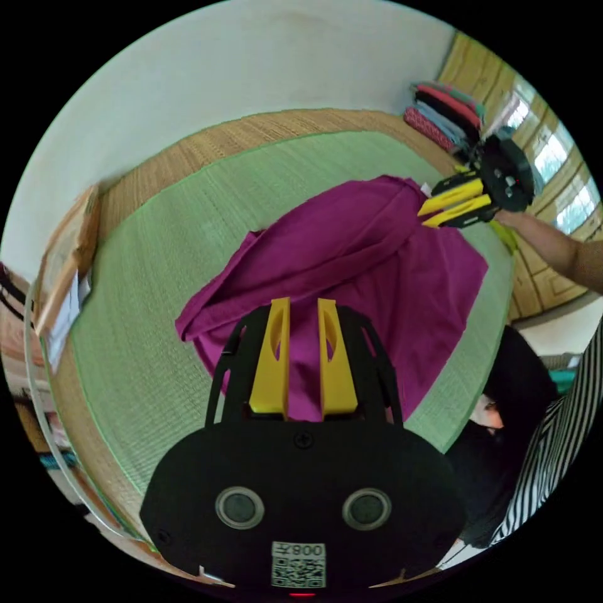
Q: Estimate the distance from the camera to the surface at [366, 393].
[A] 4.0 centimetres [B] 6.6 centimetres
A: B
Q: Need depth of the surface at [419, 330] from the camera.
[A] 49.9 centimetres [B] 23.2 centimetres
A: B
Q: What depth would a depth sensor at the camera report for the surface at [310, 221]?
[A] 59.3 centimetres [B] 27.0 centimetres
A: B
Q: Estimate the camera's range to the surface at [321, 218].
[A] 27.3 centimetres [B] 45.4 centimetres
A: A
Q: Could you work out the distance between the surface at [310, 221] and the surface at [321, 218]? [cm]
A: 1.9 centimetres
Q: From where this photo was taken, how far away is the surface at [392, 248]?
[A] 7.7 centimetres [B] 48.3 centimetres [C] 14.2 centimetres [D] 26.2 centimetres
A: D
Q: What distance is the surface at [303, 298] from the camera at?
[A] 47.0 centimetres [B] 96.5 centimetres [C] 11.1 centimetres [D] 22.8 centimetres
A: D
